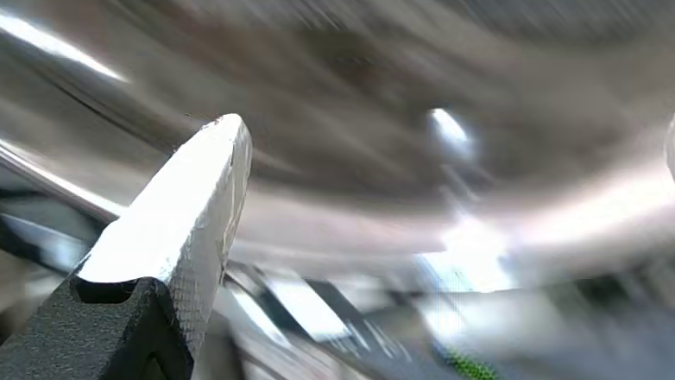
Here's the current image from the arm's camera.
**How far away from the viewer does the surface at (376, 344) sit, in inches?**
around 21.2 inches

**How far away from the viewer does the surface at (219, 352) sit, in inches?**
around 35.9 inches

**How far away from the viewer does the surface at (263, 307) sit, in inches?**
around 26.3 inches

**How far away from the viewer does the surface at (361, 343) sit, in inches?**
around 22.0 inches

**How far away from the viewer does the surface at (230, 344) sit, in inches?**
around 34.6 inches

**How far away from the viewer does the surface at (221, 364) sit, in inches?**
around 36.7 inches

